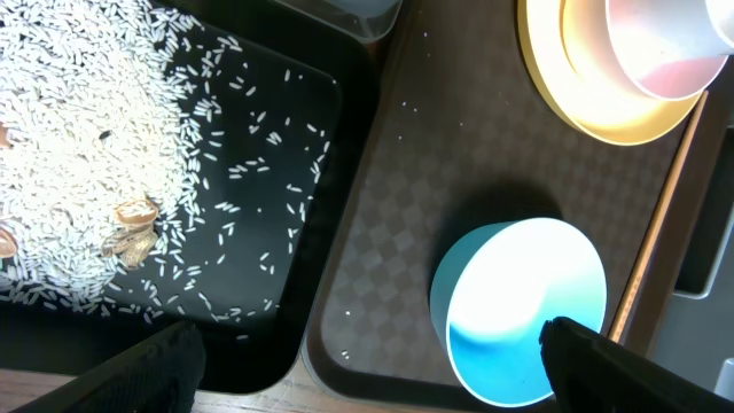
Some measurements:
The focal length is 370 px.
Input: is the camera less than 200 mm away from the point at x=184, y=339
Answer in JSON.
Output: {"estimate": true}
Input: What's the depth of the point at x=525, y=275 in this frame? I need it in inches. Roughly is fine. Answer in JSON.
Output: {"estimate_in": 11}
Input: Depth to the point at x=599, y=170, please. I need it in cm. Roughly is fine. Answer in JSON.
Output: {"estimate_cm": 29}
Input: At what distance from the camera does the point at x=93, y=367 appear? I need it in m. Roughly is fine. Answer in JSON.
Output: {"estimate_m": 0.18}
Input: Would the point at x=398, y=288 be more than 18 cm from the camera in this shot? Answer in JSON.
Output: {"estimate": true}
